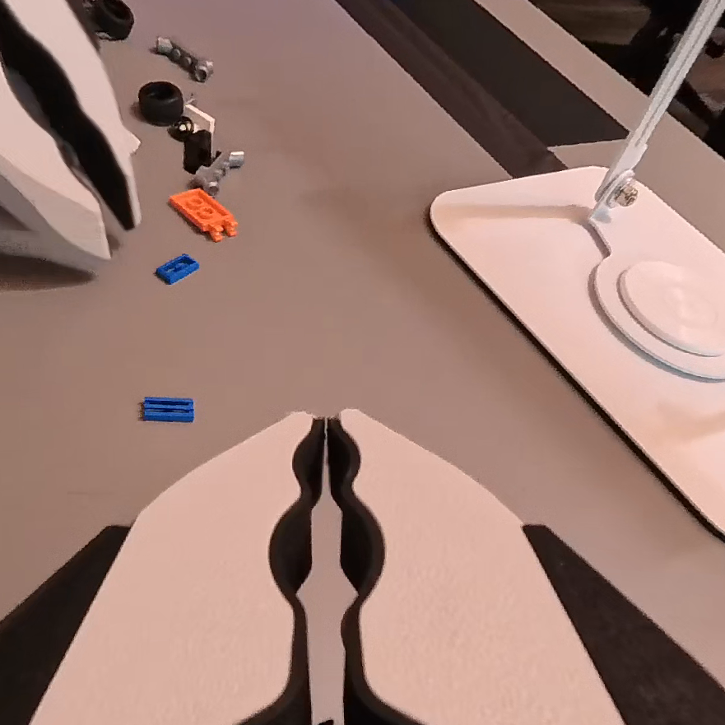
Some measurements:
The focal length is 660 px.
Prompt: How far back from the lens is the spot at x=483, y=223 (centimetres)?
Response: 35.0

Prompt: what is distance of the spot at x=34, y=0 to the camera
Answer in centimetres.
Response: 22.6

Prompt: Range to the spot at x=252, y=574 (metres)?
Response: 0.083

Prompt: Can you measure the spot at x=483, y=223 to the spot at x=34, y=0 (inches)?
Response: 8.3

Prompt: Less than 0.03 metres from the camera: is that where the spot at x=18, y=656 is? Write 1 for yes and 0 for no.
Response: 0

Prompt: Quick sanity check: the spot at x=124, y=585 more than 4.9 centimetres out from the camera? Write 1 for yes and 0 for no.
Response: 1

